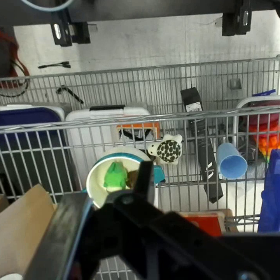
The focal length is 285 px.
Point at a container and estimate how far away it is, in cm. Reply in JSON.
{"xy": [275, 210], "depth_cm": 50.0}
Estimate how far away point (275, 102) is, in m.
1.094
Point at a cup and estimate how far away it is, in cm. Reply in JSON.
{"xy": [232, 161], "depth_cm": 53.6}
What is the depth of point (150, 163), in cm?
14.9
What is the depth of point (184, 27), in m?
1.184
